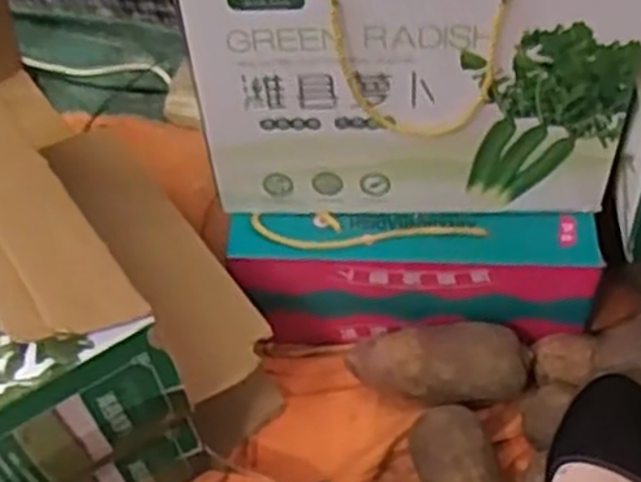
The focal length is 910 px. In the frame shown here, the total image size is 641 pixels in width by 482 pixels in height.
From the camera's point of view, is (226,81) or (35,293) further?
(226,81)

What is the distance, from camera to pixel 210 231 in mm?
1008

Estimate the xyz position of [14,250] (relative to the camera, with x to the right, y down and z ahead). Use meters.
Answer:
(-0.205, 0.007, 0.621)

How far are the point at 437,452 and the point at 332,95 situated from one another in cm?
31.1

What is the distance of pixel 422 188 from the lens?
82.5 centimetres

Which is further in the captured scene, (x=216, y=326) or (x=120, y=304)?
(x=216, y=326)

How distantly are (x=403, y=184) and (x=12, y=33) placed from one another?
582 mm

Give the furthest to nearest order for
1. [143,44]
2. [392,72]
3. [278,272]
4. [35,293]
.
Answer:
1. [143,44]
2. [278,272]
3. [392,72]
4. [35,293]

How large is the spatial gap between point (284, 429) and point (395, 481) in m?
0.113

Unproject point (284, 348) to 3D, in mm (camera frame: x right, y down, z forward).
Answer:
(-36, 109, 923)

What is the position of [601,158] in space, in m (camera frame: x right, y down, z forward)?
(0.245, -0.072, 0.787)

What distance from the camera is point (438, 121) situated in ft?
2.486

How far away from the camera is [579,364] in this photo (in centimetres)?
83.7

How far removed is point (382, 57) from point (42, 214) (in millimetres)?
282

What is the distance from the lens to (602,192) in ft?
2.691

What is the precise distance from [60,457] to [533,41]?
0.461 m

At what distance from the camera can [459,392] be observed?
0.819 metres

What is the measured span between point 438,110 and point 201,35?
0.200 m

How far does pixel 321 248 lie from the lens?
0.822 metres

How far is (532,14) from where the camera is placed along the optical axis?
67.6cm

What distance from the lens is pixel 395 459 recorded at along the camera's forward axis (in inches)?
32.87

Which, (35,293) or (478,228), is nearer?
(35,293)

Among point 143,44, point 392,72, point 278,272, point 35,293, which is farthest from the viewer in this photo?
point 143,44
